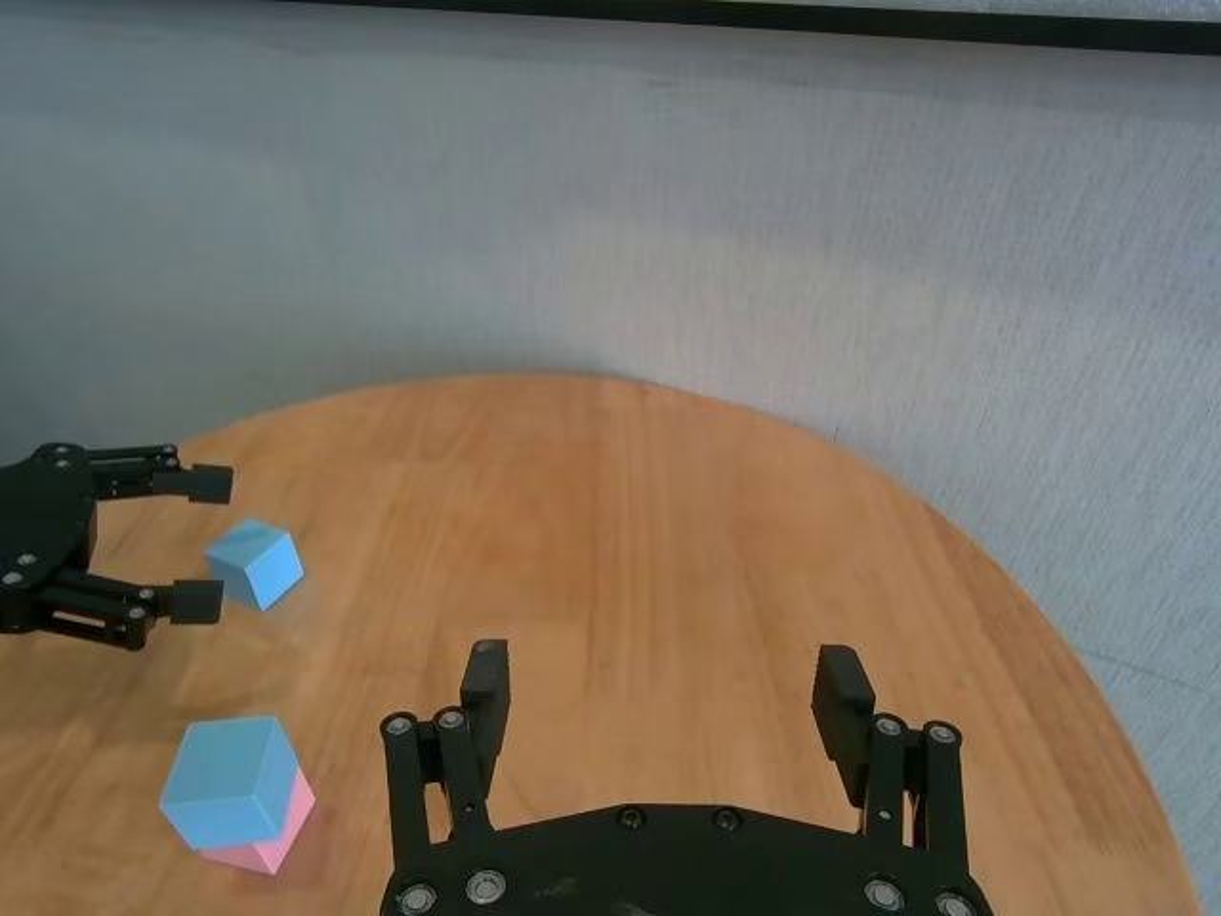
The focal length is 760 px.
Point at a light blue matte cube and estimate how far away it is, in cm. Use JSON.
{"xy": [256, 562], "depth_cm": 36.8}
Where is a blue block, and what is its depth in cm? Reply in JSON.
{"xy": [231, 781], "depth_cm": 24.2}
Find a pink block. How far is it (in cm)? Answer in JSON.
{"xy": [260, 857], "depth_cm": 25.8}
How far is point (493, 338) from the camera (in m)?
0.616
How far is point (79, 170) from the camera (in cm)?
76.9
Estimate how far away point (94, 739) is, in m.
0.321
